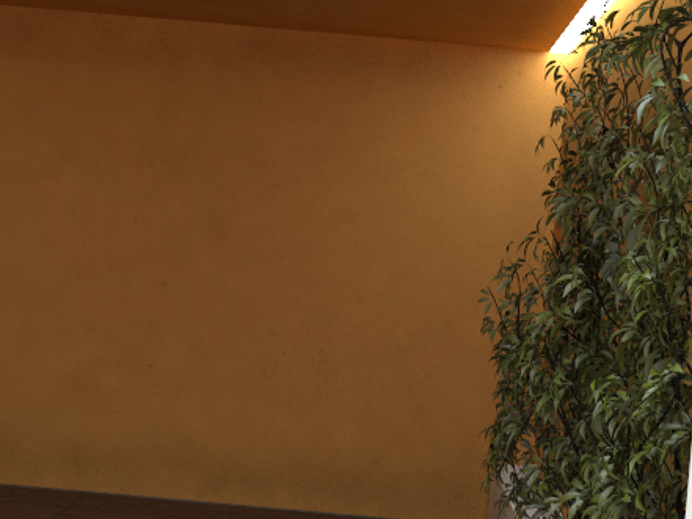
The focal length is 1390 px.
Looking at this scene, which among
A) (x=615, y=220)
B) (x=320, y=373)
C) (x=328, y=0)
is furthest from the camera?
(x=320, y=373)

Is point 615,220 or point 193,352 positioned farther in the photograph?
point 193,352

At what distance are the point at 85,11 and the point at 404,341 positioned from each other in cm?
287

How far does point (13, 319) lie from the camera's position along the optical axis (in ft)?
28.9

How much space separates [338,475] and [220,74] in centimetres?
263

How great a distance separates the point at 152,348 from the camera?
879cm

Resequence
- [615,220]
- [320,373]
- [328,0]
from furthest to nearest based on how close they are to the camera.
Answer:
1. [320,373]
2. [328,0]
3. [615,220]

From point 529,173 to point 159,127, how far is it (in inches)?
92.2

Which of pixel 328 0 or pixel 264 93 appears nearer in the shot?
pixel 328 0

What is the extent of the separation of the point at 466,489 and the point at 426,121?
233 cm

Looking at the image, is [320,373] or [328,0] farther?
[320,373]

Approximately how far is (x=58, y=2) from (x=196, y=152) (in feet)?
4.05

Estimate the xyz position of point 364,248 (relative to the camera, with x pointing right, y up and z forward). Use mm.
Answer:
(119, 69, 8733)

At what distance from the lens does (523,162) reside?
8.69 m

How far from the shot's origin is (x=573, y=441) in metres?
4.39

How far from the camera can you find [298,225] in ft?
28.7

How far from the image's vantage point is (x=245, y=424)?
877 centimetres

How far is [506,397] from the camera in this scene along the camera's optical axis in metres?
4.94

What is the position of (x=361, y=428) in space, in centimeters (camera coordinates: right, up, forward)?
(10, -106, 874)

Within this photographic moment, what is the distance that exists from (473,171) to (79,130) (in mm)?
2488

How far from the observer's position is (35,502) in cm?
827

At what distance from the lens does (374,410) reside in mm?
8736

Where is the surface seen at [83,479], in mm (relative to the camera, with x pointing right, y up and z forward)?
(-1646, -1381, 8812)
